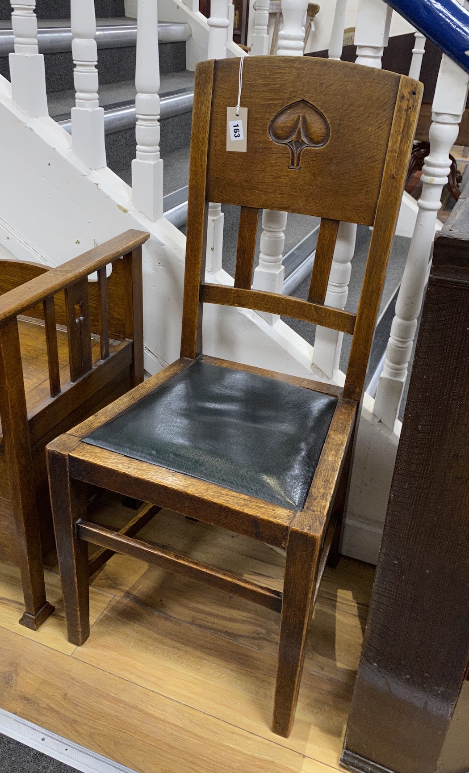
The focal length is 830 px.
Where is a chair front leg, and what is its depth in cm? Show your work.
Position in the image: (69, 539)
Endpoints: (61, 437), (81, 644)
Apparent span = √((81 − 61)² + (644 − 437)²) = 208 px
True span ≈ 37.6 cm
Depth = focal length × true span ÷ apparent span = 830 × 37.6 ÷ 208 = 150.0 cm
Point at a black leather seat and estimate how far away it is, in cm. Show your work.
Position in the image: (227, 432)
Endpoints: (83, 439), (322, 441)
Apparent span = √((322 − 83)² + (441 − 439)²) = 239 px
True span ≈ 41.7 cm
Depth = focal length × true span ÷ apparent span = 830 × 41.7 ÷ 239 = 144.8 cm
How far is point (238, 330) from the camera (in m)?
1.81
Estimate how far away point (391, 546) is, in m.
1.27
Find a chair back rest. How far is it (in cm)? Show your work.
Position in the image: (299, 172)
Endpoints: (280, 314), (315, 59)
Apparent span = √((315 − 280)² + (314 − 59)²) = 257 px
True span ≈ 47.0 cm
Depth = focal length × true span ÷ apparent span = 830 × 47.0 ÷ 257 = 151.8 cm
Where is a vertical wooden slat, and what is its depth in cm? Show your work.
Position in the image: (383, 236)
Endpoints: (351, 398), (406, 82)
Apparent span = √((406 − 351)² + (398 − 82)²) = 321 px
True span ≈ 56.8 cm
Depth = focal length × true span ÷ apparent span = 830 × 56.8 ÷ 321 = 146.9 cm
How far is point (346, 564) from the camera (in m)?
1.89
